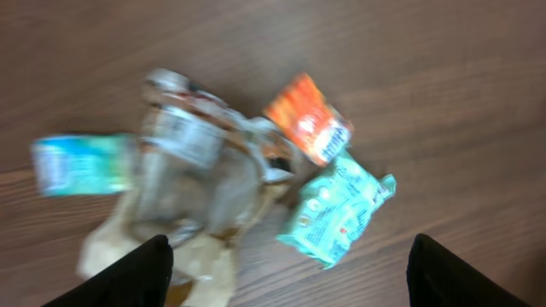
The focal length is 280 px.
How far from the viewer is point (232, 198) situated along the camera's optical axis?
25.5 cm

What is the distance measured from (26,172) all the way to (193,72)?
0.190m

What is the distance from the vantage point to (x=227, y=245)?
26.1 cm

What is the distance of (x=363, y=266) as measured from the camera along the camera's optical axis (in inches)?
12.56

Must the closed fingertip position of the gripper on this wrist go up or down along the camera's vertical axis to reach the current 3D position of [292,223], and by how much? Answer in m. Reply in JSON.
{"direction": "down", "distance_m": 0.032}

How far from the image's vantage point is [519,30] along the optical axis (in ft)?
0.893

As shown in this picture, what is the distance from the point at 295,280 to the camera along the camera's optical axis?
31.6 cm

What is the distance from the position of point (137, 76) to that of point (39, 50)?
0.085 m

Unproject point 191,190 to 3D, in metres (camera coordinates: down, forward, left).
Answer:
(0.033, 0.256, 0.077)

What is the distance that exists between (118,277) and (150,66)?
0.754 ft

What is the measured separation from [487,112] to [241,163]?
262mm

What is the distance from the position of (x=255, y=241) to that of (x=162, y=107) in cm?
16.7

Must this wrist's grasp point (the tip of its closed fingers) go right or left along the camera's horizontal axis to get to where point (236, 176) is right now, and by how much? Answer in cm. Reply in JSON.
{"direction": "left", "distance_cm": 3.3}

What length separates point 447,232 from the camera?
318 millimetres

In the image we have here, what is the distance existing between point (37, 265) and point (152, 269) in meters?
0.306

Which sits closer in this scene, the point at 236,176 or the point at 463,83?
the point at 236,176

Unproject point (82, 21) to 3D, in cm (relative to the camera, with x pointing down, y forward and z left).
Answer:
(-11.6, 24.0, 16.8)

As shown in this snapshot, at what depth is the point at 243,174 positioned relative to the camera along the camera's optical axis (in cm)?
25.1

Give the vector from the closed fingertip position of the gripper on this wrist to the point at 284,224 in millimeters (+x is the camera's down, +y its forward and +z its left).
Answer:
(36, 180, -11)

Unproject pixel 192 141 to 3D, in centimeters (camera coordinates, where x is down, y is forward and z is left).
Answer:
(-1.1, 23.9, 7.1)

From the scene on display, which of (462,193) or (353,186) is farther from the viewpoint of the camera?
(462,193)

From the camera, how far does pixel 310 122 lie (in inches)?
9.63

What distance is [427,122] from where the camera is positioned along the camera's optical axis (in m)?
0.286

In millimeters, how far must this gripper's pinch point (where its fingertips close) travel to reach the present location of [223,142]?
158

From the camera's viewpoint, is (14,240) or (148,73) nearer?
(148,73)
